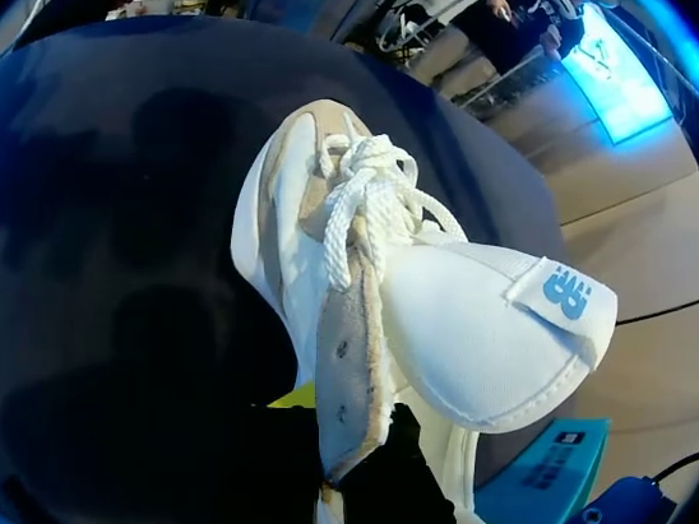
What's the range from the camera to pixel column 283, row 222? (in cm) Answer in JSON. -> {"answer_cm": 11.5}
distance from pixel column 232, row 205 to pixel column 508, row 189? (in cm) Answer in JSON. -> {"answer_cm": 47.9}
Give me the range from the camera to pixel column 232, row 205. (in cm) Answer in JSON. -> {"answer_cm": 18.3}
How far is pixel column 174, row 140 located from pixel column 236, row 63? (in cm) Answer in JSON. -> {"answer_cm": 13.4}
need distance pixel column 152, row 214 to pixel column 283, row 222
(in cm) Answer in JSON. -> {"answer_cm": 11.6}
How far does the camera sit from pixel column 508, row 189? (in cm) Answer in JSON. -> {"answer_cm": 44.2}
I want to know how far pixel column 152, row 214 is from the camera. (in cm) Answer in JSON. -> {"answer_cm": 15.1}
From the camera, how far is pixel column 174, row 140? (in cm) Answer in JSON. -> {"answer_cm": 17.0}
